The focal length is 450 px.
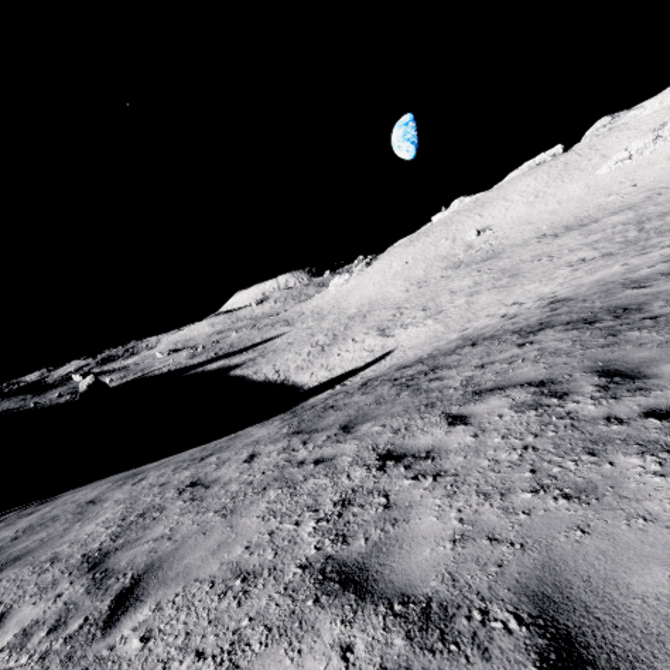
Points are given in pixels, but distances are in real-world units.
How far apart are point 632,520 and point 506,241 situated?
209 feet

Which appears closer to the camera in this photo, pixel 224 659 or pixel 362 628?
pixel 362 628

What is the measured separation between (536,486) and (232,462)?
6131mm

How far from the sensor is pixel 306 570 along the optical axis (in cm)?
362

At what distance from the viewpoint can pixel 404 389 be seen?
32.4 feet

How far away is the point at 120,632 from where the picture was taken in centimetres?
378

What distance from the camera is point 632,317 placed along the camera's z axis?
776cm

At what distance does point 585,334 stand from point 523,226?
60165 millimetres

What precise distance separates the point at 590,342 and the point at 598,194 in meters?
59.5

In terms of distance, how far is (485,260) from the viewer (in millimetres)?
56324

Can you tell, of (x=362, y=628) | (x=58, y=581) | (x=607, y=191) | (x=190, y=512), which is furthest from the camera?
(x=607, y=191)

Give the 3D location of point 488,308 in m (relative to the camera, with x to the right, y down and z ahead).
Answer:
(10.87, -1.76, 31.71)

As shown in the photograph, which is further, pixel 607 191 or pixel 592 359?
pixel 607 191

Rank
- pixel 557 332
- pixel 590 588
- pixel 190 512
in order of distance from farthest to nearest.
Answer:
pixel 557 332, pixel 190 512, pixel 590 588

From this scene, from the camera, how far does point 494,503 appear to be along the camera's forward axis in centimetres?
351

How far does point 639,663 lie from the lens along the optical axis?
1870 millimetres

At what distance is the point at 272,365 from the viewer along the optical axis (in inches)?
2227

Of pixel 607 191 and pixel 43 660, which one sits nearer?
pixel 43 660

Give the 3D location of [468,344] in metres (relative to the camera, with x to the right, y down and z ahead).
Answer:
(4.04, 0.32, 13.49)

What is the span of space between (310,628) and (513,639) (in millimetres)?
1321

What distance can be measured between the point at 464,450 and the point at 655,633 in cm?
275

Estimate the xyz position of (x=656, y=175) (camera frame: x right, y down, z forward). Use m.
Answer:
(35.72, -17.49, 49.85)

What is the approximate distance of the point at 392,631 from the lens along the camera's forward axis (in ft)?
8.49
